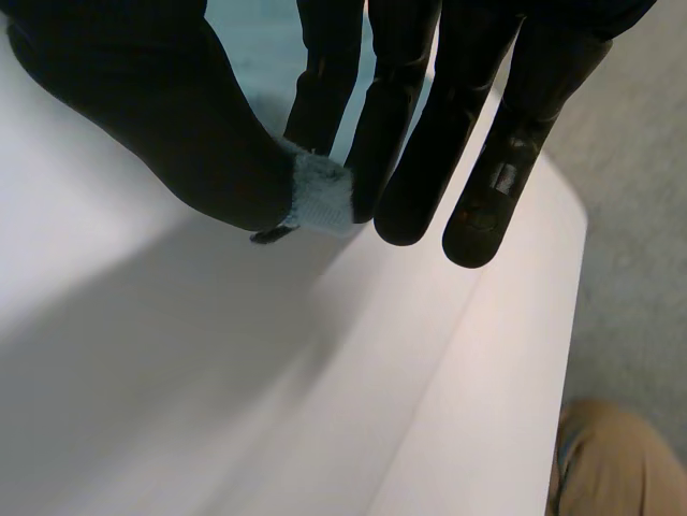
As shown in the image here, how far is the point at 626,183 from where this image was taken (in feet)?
2.049

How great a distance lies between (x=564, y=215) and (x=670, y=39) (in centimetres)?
24.4

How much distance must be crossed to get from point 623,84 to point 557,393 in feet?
1.455

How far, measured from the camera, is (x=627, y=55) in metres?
0.552

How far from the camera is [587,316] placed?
75.3 cm

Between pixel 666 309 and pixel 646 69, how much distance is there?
1.252 ft

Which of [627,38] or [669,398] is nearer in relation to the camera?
[627,38]

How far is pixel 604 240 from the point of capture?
0.678m

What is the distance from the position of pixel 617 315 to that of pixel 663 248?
14.2cm

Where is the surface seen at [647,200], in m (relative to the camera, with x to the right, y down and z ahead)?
(0.458, -0.080, 0.623)

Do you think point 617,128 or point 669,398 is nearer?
point 617,128

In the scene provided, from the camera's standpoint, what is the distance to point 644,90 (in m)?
0.561

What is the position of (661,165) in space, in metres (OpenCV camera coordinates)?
(0.455, -0.126, 0.592)

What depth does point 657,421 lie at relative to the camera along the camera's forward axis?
0.789m

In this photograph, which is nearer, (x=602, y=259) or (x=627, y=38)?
(x=627, y=38)

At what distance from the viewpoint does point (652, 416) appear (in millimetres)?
788

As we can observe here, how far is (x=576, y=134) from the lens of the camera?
62.5 cm
